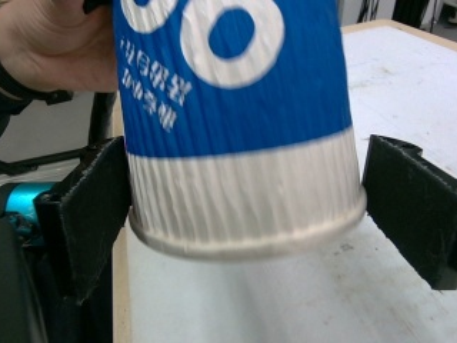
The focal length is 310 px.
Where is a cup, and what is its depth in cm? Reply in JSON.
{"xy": [233, 107], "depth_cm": 7.3}
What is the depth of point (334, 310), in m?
0.197
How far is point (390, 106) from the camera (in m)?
0.372
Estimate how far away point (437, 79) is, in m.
0.411
